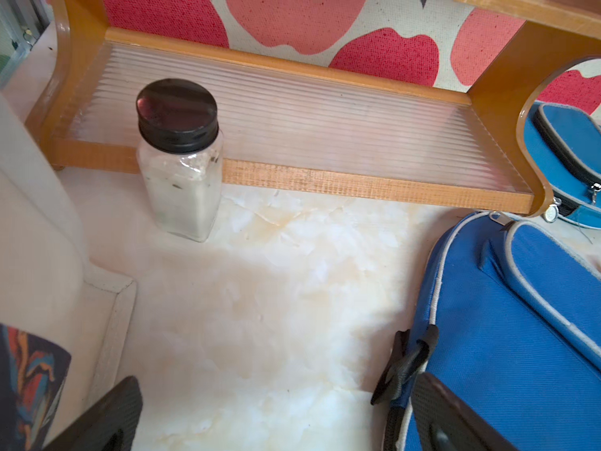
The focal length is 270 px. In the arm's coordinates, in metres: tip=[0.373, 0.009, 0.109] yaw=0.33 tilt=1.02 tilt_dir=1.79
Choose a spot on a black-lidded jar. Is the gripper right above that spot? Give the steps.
Black-lidded jar: at (180, 158)
Spot straight below the gripper: (246, 397)
Error right in the picture ~ -0.050 m
Error up in the picture ~ 0.104 m
Picture right, in the arm's axes = (cos(yaw), sin(yaw)) = (cos(0.33), sin(0.33)) = (0.946, 0.324)
Picture up, in the arm's axes = (-sin(yaw), cos(yaw)) = (-0.324, 0.946)
Move = error right * picture right + error up * picture up = -0.050 * (0.946, 0.324) + 0.104 * (-0.324, 0.946) = (-0.081, 0.082) m
Goal = tip + move = (0.373, 0.009) + (-0.081, 0.082) = (0.292, 0.091) m
Length of the move = sqrt((-0.081)**2 + 0.082**2) = 0.115 m
Lined up (within 0.02 m)? 0.115 >= 0.02, so no
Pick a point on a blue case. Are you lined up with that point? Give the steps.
Blue case: at (538, 353)
Spot straight below the gripper: (246, 397)
Error right in the picture ~ 0.198 m
Error up in the picture ~ 0.024 m
Picture right, in the arm's axes = (cos(yaw), sin(yaw)) = (cos(0.33), sin(0.33)) = (0.946, 0.324)
Picture up, in the arm's axes = (-sin(yaw), cos(yaw)) = (-0.324, 0.946)
Move = error right * picture right + error up * picture up = 0.198 * (0.946, 0.324) + 0.024 * (-0.324, 0.946) = (0.180, 0.087) m
Goal = tip + move = (0.373, 0.009) + (0.180, 0.087) = (0.553, 0.096) m
Length of the move = sqrt(0.180**2 + 0.087**2) = 0.200 m
Lined up (within 0.02 m)? 0.200 >= 0.02, so no
